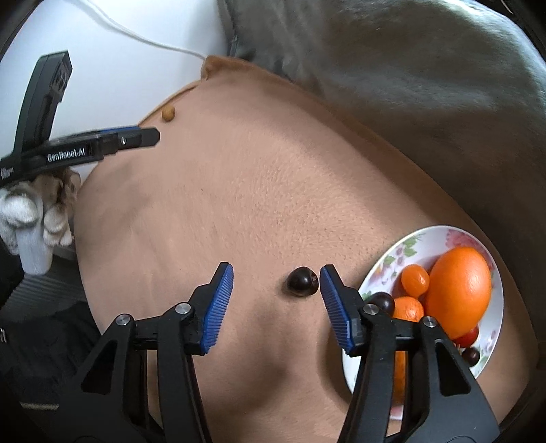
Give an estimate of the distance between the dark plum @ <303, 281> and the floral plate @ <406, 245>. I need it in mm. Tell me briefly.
Best guess: 90 millimetres.
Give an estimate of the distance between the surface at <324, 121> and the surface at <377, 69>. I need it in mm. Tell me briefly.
Best guess: 107 millimetres.
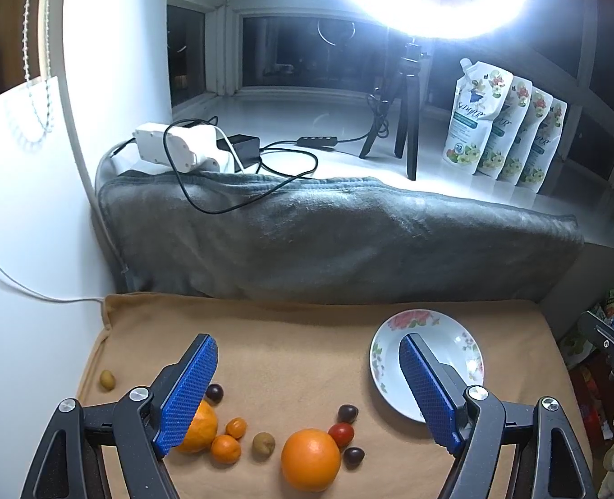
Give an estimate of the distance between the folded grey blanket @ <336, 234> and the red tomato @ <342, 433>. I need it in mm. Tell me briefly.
Best guess: 239 millimetres.
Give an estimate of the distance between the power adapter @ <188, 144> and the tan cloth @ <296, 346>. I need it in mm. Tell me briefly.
Best guess: 302 millimetres.
